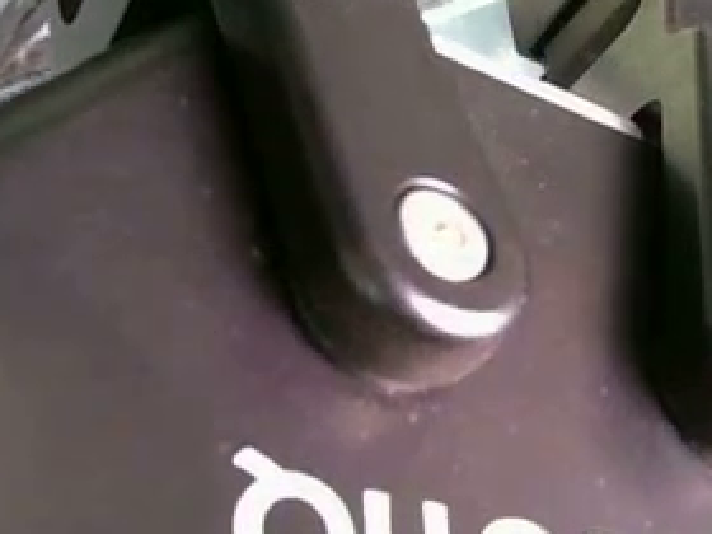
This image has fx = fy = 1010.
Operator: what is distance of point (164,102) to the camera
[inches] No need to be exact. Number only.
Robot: 3
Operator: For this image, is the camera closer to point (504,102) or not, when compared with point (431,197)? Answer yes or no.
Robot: no
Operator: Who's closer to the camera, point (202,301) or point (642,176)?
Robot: point (202,301)
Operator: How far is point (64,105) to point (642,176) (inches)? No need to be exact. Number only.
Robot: 2
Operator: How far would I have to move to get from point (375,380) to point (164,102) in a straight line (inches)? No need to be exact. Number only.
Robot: 1
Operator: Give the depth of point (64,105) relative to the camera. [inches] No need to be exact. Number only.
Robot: 3
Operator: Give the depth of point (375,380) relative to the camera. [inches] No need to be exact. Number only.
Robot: 3
